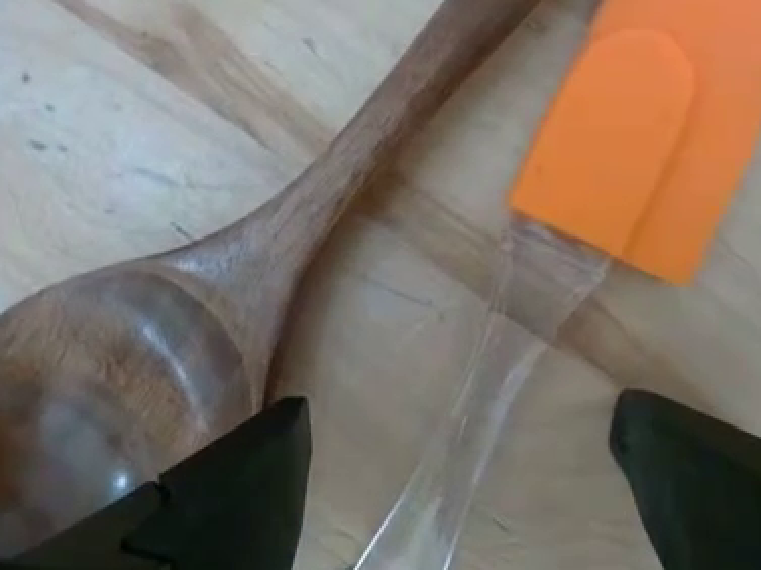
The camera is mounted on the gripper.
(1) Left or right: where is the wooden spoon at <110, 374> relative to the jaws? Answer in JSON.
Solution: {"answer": "left"}
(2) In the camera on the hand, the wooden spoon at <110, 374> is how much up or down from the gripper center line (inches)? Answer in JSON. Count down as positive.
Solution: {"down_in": -0.5}
